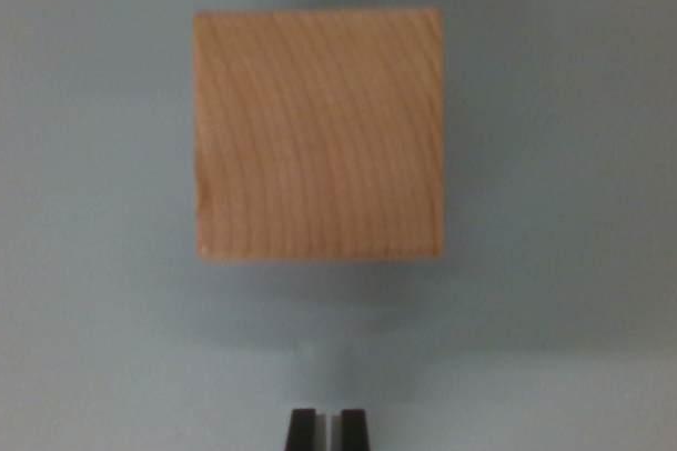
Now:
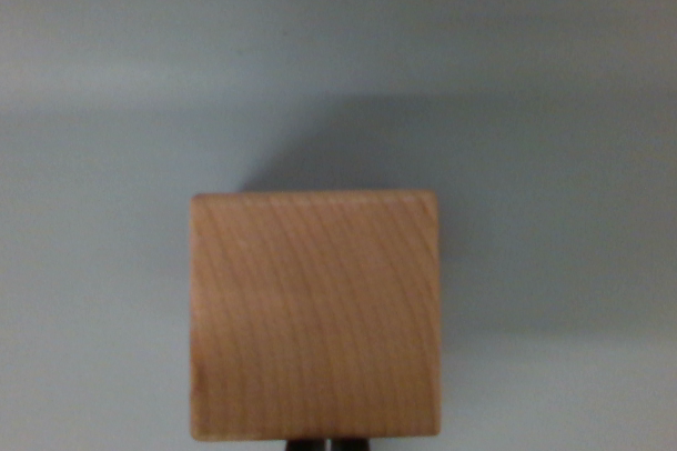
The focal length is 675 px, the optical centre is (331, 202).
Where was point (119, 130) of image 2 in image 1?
out of view
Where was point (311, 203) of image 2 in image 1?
moved
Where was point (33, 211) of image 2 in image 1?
out of view
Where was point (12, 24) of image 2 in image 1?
out of view
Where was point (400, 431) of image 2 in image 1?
moved
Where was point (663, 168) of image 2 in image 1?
out of view
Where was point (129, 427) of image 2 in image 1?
out of view
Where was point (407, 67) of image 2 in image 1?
out of view
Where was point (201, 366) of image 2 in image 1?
moved
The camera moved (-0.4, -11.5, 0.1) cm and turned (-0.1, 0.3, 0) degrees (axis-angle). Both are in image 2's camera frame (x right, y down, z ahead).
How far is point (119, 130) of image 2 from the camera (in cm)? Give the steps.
Same point in image 1: out of view, so can't triangulate
Depth ≈ 16.0 cm
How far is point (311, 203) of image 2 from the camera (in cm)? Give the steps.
Same point in image 1: it moved, so can't triangulate
Depth ≈ 11.7 cm
